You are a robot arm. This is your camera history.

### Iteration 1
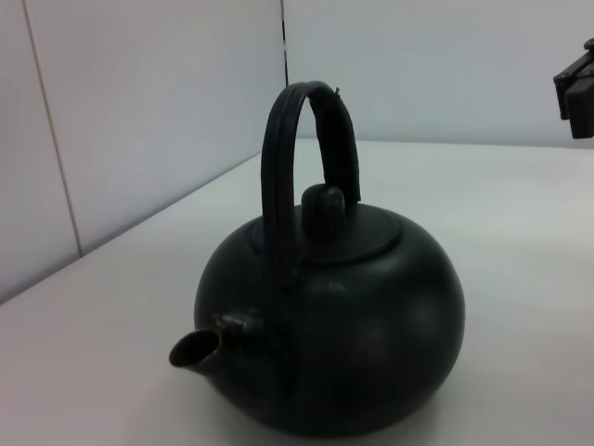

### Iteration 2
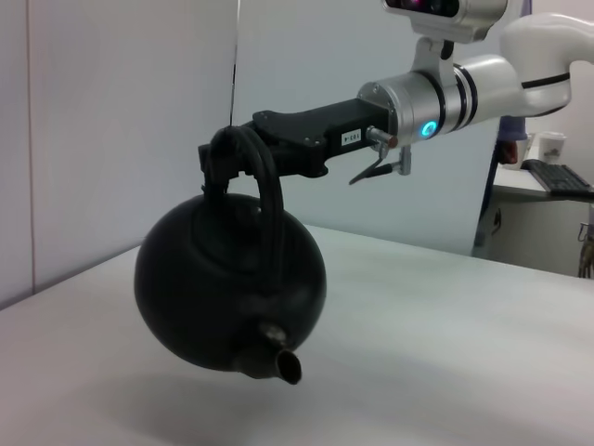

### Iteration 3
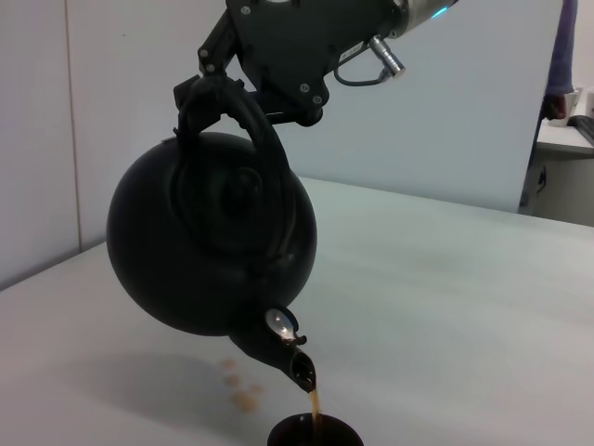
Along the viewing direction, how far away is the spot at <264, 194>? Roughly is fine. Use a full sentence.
The distance from the camera to the spot at <264, 194> is 12 inches.

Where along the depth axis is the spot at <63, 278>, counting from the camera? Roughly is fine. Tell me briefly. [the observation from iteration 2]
The depth of the spot at <63, 278> is 24 inches.

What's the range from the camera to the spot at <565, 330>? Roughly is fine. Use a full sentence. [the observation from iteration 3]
The distance between the camera and the spot at <565, 330> comes out to 19 inches.

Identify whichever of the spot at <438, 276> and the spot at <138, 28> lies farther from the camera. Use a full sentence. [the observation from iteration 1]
Comparing the spot at <438, 276> with the spot at <138, 28>, the object at greater depth is the spot at <138, 28>.

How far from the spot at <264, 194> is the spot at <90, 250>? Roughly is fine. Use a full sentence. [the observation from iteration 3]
Between the spot at <90, 250> and the spot at <264, 194>, the distance is 13 inches.

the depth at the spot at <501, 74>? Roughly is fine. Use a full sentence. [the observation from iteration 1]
The camera is separated from the spot at <501, 74> by 27 inches.

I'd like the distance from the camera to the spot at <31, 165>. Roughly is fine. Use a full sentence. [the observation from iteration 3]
The z-distance from the camera to the spot at <31, 165> is 20 inches.

